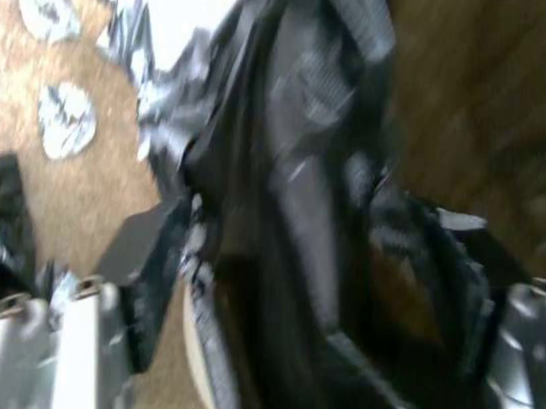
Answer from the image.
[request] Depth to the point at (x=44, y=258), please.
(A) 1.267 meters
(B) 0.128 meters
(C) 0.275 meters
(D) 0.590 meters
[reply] (C)
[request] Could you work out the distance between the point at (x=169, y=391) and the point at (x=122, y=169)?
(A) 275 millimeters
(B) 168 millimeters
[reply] (B)
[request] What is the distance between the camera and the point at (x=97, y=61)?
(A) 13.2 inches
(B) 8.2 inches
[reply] (A)
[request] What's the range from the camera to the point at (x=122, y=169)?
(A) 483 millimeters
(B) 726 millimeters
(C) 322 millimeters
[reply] (C)
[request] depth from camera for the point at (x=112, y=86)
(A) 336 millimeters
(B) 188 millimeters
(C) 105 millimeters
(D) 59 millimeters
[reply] (A)
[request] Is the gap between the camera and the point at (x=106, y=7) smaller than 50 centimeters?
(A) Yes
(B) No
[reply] (A)
